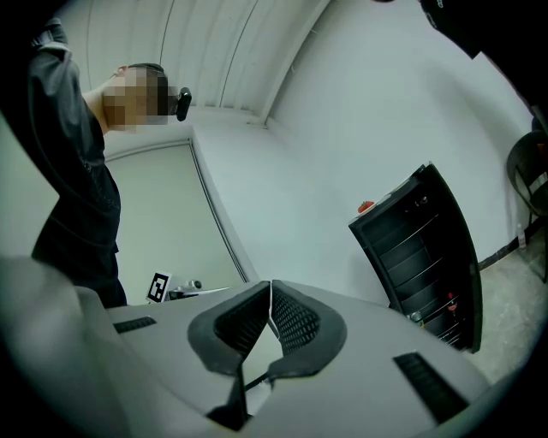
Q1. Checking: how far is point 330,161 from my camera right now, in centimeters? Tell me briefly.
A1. Looking through the camera, point 330,161 is about 116.5 cm away.

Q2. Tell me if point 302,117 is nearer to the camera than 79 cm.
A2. no

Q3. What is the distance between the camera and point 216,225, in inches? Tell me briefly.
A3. Point 216,225 appears at a camera distance of 33.8 in.

